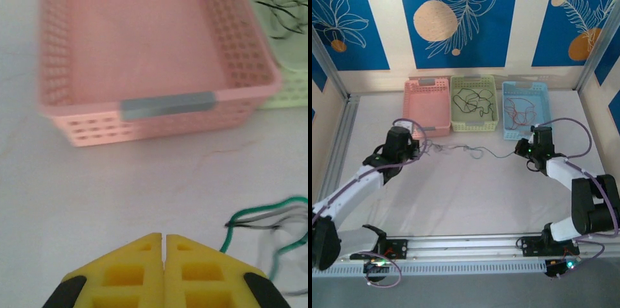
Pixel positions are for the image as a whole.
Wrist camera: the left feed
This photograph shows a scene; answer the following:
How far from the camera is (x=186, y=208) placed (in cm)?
25.2

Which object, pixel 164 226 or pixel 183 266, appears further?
pixel 164 226

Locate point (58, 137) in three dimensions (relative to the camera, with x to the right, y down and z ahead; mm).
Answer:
(-105, -19, 282)

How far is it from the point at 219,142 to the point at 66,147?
17.0 centimetres

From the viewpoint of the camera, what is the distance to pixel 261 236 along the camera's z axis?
9.50 inches

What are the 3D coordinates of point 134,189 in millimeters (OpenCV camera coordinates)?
(-20, 36, 259)

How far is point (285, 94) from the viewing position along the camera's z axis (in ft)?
0.88

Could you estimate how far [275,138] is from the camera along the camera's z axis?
28.6 centimetres

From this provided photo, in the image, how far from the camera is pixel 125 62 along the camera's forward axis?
1.061ft

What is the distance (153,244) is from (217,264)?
22 mm

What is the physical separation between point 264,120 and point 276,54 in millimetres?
89

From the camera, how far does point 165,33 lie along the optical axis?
1.134 feet

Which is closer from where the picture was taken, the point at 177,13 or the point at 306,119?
the point at 306,119

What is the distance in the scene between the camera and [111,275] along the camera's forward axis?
6.9 cm

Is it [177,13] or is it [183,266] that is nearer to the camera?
[183,266]

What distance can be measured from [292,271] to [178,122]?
17.7 centimetres

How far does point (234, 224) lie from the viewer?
9.68 inches

